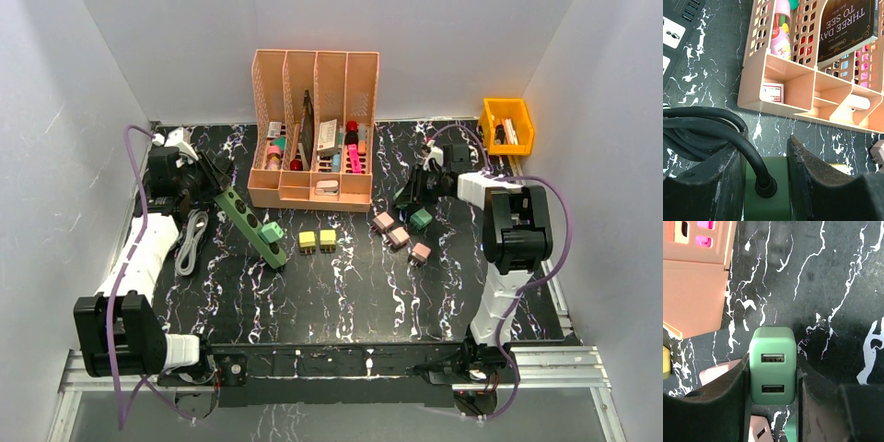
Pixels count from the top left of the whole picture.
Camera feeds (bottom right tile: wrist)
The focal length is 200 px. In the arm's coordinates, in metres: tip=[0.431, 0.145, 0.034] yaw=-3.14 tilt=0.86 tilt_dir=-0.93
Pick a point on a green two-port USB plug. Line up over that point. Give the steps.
Green two-port USB plug: at (772, 364)
Going straight down, the gripper lands at: (787, 350)
Error right in the image ≈ 0.020 m (as if seen from straight overhead; perspective puts the point's pixel left of the landing spot)
Error up in the image ≈ 0.008 m (as if seen from straight overhead; perspective puts the point's pixel below the landing spot)
Image right, in the arm's axes = (cos(yaw), sin(yaw)) = (cos(-3.14), sin(-3.14)) = (-1.000, -0.002)
Image up, in the arm's axes = (-sin(yaw), cos(yaw)) = (0.002, -1.000)
Move = error right × image right + error up × image up = 0.020 × (-1.000, -0.002) + 0.008 × (0.002, -1.000) = (-0.020, -0.008) m
Goal = tip + move = (0.431, 0.145) + (-0.020, -0.008) = (0.411, 0.137) m
Distance to move = √((-0.020)² + (-0.008)²) = 0.022 m
Already lined up (within 0.02 m)? 0.022 ≥ 0.02, so no
